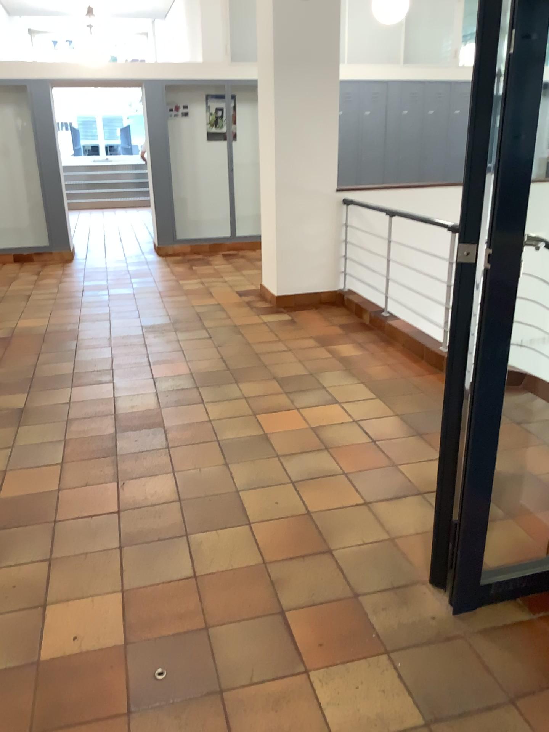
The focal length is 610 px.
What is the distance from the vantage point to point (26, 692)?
1.71m

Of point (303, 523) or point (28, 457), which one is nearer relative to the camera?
point (303, 523)

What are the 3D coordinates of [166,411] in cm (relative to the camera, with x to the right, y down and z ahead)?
(-62, 31, 349)

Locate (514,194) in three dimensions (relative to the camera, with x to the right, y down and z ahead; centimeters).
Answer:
(61, -41, 152)

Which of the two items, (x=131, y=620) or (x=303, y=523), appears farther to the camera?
(x=303, y=523)

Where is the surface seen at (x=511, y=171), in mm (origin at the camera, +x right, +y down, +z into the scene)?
(595, -465, 1509)

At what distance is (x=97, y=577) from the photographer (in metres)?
2.16

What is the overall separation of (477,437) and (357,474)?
3.48 feet

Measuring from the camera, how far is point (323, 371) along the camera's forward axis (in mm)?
4023

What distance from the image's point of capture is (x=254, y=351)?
4.42 metres

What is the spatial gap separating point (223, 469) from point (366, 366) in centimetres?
158

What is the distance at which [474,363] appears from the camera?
173cm

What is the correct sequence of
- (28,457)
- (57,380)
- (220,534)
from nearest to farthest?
1. (220,534)
2. (28,457)
3. (57,380)

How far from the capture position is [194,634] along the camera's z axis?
6.22ft

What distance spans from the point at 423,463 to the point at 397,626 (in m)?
1.07

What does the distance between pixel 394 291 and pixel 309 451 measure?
6.54 feet

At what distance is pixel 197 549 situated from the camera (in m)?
2.30

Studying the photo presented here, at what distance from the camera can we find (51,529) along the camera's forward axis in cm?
244

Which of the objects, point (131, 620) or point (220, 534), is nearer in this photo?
point (131, 620)

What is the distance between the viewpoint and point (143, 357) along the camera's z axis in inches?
172

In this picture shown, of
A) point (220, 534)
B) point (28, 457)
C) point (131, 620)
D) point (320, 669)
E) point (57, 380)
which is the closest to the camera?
point (320, 669)

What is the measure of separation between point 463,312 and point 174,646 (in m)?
1.33

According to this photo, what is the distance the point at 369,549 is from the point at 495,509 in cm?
62
